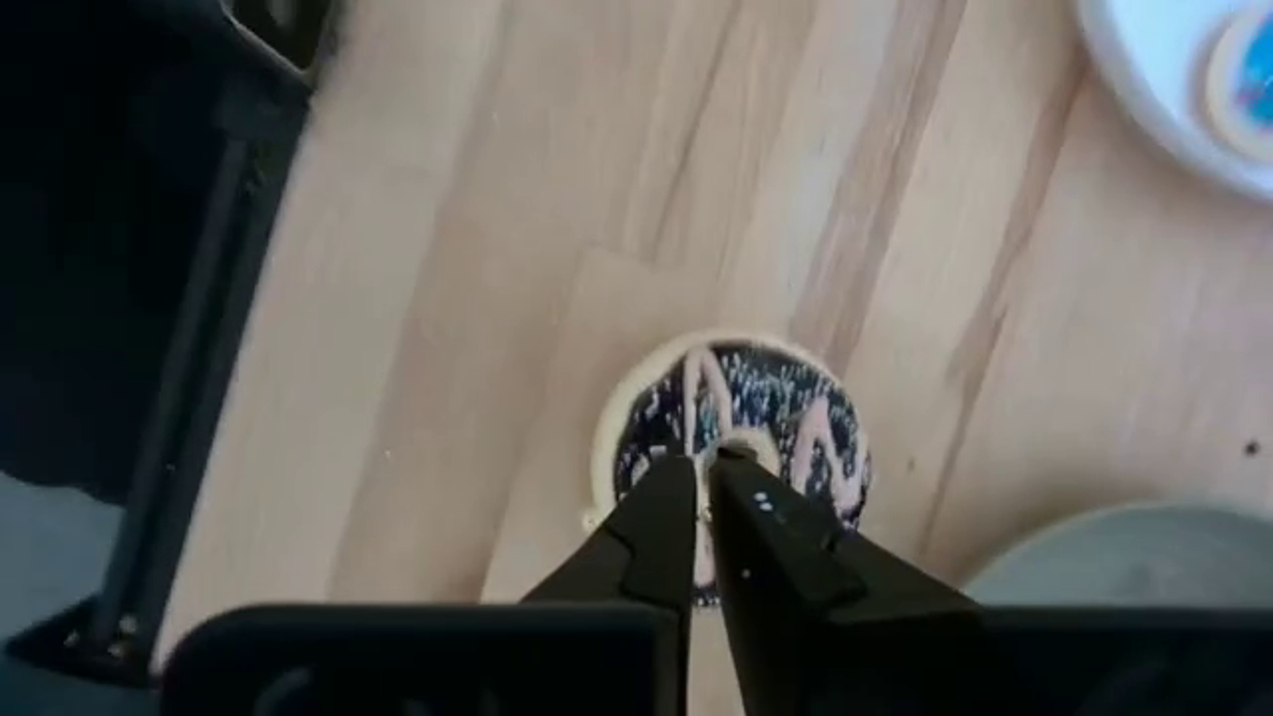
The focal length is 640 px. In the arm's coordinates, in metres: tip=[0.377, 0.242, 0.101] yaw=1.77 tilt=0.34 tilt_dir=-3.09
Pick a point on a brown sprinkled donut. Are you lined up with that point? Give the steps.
Brown sprinkled donut: at (736, 430)
Going straight down, the gripper lands at: (664, 422)
Error right in the picture ≈ 0.020 m
Error up in the picture ≈ -0.002 m
Picture right, in the arm's axes = (cos(yaw), sin(yaw)) = (cos(1.77), sin(1.77)) = (-0.198, 0.980)
Picture up, in the arm's axes = (-sin(yaw), cos(yaw)) = (-0.980, -0.198)
Move = error right · picture right + error up · picture up = 0.020 · (-0.198, 0.980) + (-0.002) · (-0.980, -0.198) = (-0.002, 0.020) m
Goal = tip + move = (0.377, 0.242) + (-0.002, 0.020) = (0.375, 0.262) m
Length of the move = √((-0.002)² + 0.020²) = 0.02010 m
Lined up (within 0.02 m)? 0.02010 ≥ 0.02, so no
